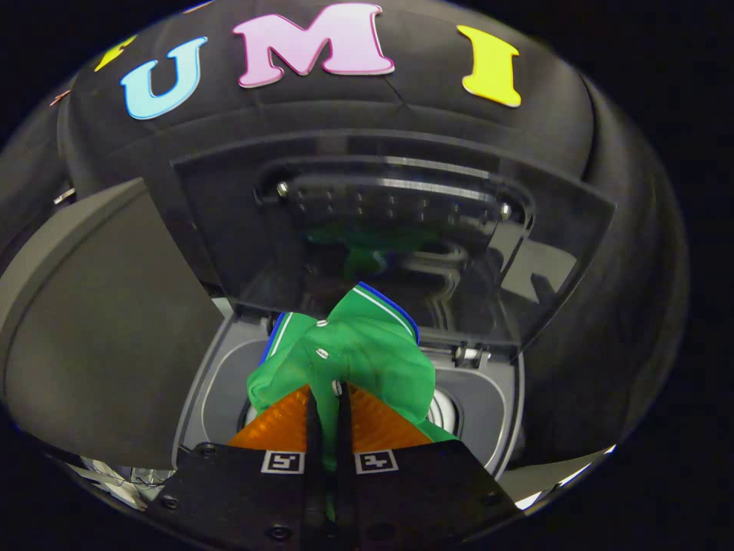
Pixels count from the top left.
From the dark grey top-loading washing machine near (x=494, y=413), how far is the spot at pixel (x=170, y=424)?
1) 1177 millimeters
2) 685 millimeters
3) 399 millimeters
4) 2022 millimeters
3
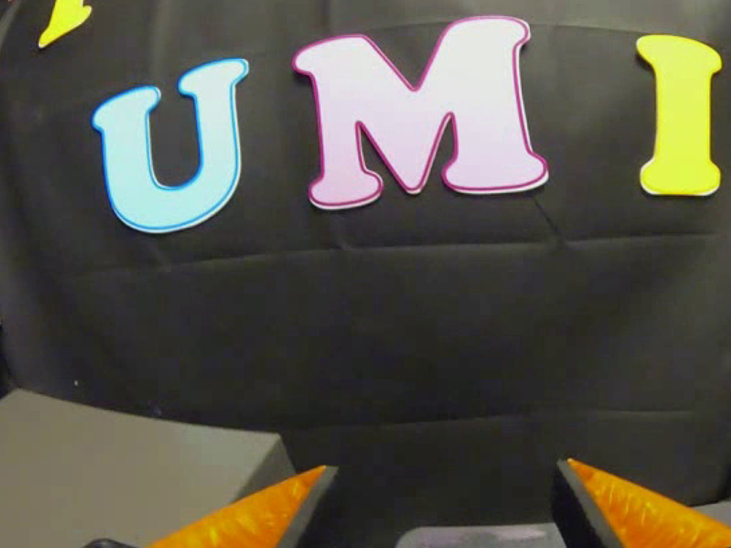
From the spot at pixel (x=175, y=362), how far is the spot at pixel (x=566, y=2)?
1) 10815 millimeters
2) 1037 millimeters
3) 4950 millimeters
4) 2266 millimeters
2
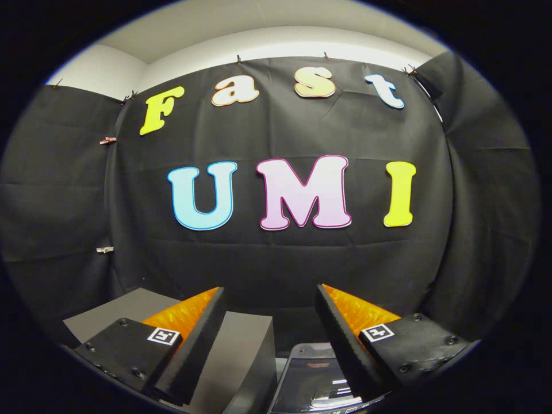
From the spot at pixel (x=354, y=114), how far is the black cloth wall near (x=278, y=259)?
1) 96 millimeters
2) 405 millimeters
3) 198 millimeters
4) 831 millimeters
4
